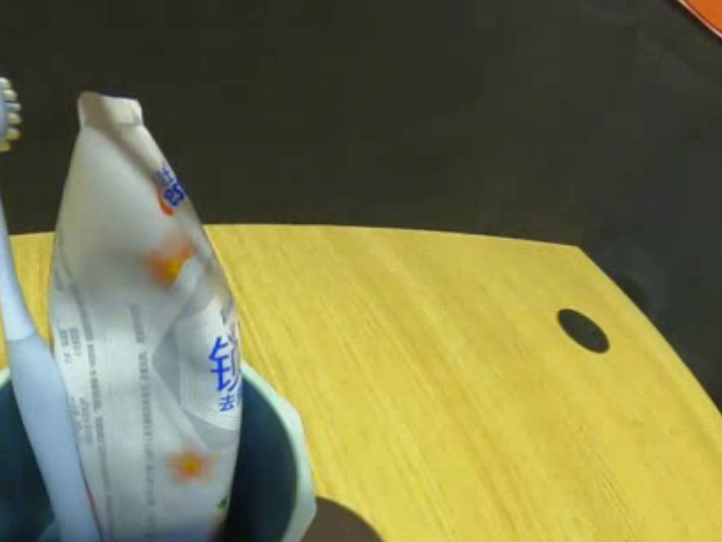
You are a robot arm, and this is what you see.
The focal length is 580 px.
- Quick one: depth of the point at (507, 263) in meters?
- ~0.579 m
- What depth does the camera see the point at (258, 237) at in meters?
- ~0.465 m
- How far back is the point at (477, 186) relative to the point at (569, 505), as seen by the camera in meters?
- ~0.217 m
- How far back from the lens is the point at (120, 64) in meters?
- ~0.325 m
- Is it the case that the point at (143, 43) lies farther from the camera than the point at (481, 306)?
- No
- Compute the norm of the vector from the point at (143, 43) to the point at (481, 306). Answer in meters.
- ~0.342 m
